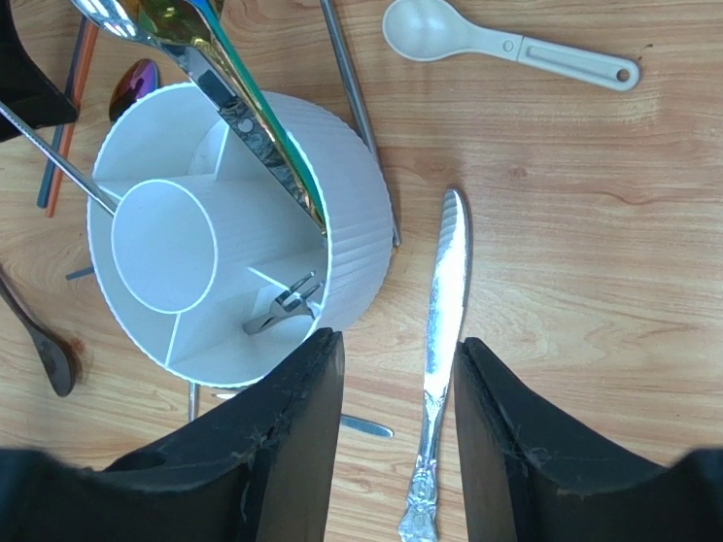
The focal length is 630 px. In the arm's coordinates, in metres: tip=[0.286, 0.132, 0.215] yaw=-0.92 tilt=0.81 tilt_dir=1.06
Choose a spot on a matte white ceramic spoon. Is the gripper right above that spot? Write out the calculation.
Matte white ceramic spoon: at (430, 33)
Spot straight below the gripper: (550, 243)
Error right in the image: about -0.062 m
Error up in the image: about 0.110 m
Image right, in the arm's axes = (cos(yaw), sin(yaw)) = (cos(-0.92), sin(-0.92)) = (0.606, -0.796)
Image up, in the arm's axes = (-sin(yaw), cos(yaw)) = (0.796, 0.606)
Move = error right * image right + error up * image up = -0.062 * (0.606, -0.796) + 0.110 * (0.796, 0.606) = (0.050, 0.116) m
Target = tip + move = (0.286, 0.132) + (0.050, 0.116) = (0.336, 0.248) m
Length of the move = sqrt(0.050^2 + 0.116^2) = 0.126 m
Lined up (within 0.02 m)? 0.126 >= 0.02, so no
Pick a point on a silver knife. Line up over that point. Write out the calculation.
Silver knife: at (452, 268)
Spot straight below the gripper: (550, 243)
Error right in the image: about -0.054 m
Error up in the image: about -0.017 m
Image right, in the arm's axes = (cos(yaw), sin(yaw)) = (cos(-0.92), sin(-0.92)) = (0.606, -0.796)
Image up, in the arm's axes = (-sin(yaw), cos(yaw)) = (0.796, 0.606)
Move = error right * image right + error up * image up = -0.054 * (0.606, -0.796) + (-0.017) * (0.796, 0.606) = (-0.046, 0.033) m
Target = tip + move = (0.286, 0.132) + (-0.046, 0.033) = (0.240, 0.165) m
Length of the move = sqrt((-0.046)^2 + 0.033^2) = 0.057 m
Lined up already (within 0.02 m)? 0.057 >= 0.02, so no
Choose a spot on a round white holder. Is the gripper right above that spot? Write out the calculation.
Round white holder: at (210, 242)
Spot straight below the gripper: (550, 243)
Error right in the image: about -0.140 m
Error up in the image: about 0.007 m
Image right, in the arm's axes = (cos(yaw), sin(yaw)) = (cos(-0.92), sin(-0.92)) = (0.606, -0.796)
Image up, in the arm's axes = (-sin(yaw), cos(yaw)) = (0.796, 0.606)
Move = error right * image right + error up * image up = -0.140 * (0.606, -0.796) + 0.007 * (0.796, 0.606) = (-0.079, 0.116) m
Target = tip + move = (0.286, 0.132) + (-0.079, 0.116) = (0.207, 0.248) m
Length of the move = sqrt((-0.079)^2 + 0.116^2) = 0.140 m
Lined up (within 0.02 m)? 0.140 >= 0.02, so no
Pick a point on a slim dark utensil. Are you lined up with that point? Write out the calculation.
Slim dark utensil: at (59, 360)
Spot straight below the gripper: (550, 243)
Error right in the image: about -0.371 m
Error up in the image: about -0.104 m
Image right, in the arm's axes = (cos(yaw), sin(yaw)) = (cos(-0.92), sin(-0.92)) = (0.606, -0.796)
Image up, in the arm's axes = (-sin(yaw), cos(yaw)) = (0.796, 0.606)
Move = error right * image right + error up * image up = -0.371 * (0.606, -0.796) + (-0.104) * (0.796, 0.606) = (-0.308, 0.232) m
Target = tip + move = (0.286, 0.132) + (-0.308, 0.232) = (-0.022, 0.364) m
Length of the move = sqrt((-0.308)^2 + 0.232^2) = 0.386 m
Lined up (within 0.02 m)? 0.386 >= 0.02, so no
